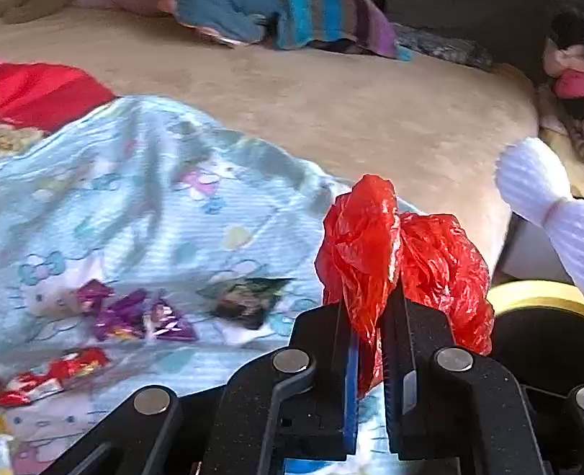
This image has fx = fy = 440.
Determine whether the bed at <351, 101> or the dark wrapper at <246, 299> is closer to the camera. the dark wrapper
As seen in the photo, which lies farther from the camera: the pale blue cartoon blanket at <27, 231> or the red wrapper at <55, 378>? the pale blue cartoon blanket
Does the camera see the point at <551, 217> from a shorter distance than the point at <459, 111>? yes
